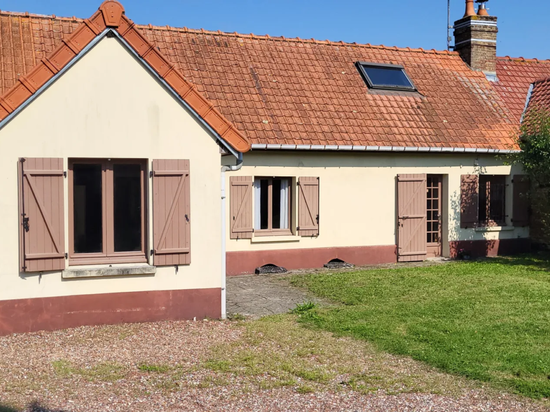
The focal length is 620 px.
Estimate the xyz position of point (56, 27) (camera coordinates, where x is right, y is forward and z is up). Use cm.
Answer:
(-498, 1411, 408)

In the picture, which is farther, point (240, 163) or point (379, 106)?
point (379, 106)

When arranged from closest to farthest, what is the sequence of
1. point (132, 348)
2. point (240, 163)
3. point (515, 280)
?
point (132, 348) → point (240, 163) → point (515, 280)

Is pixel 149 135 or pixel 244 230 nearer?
pixel 149 135

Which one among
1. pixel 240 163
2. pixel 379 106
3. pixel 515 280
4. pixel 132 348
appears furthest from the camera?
pixel 379 106

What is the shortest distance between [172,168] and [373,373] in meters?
3.87

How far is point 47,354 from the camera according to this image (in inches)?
277

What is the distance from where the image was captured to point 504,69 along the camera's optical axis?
59.5ft

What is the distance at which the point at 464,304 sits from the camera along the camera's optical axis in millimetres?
9597

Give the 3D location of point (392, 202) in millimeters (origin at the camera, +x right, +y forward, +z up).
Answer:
(2688, 14266, 73)

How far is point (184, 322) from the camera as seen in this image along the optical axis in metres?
8.51

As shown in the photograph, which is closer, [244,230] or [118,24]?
[118,24]

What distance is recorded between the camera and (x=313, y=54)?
16059mm

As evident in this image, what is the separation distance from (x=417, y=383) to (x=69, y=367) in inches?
141

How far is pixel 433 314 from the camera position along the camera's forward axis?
29.3 ft

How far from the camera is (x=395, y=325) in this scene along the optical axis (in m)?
8.27

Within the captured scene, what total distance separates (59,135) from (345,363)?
4591mm

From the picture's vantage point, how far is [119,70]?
820cm

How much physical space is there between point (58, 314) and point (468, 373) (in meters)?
5.09

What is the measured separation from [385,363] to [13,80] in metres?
9.40

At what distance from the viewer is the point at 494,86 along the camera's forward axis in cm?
1723

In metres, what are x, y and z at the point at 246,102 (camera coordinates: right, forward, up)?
(-0.64, 13.76, 2.30)

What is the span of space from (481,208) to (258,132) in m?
6.26
